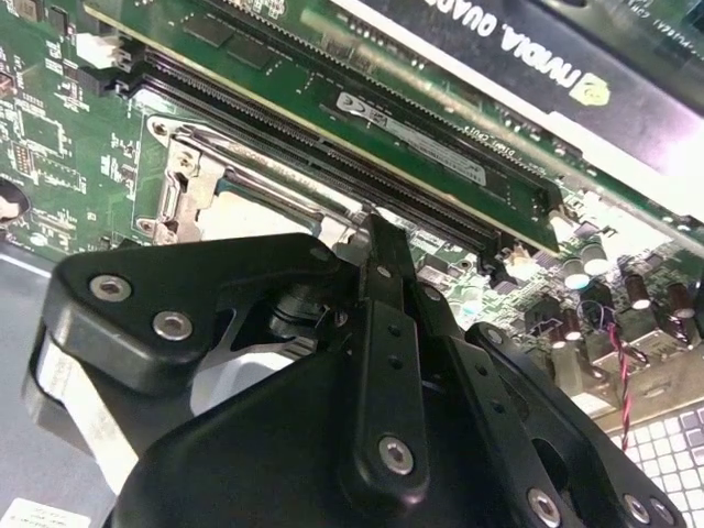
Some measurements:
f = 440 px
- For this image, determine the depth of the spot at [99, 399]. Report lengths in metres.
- ~0.066 metres
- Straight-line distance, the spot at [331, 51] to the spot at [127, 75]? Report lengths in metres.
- ~0.064 metres
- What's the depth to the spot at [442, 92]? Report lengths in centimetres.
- ~5.8 centimetres
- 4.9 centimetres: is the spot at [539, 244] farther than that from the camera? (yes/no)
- Yes
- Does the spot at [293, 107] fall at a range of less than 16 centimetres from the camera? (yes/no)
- Yes
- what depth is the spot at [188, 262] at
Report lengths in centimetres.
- ~8.5 centimetres
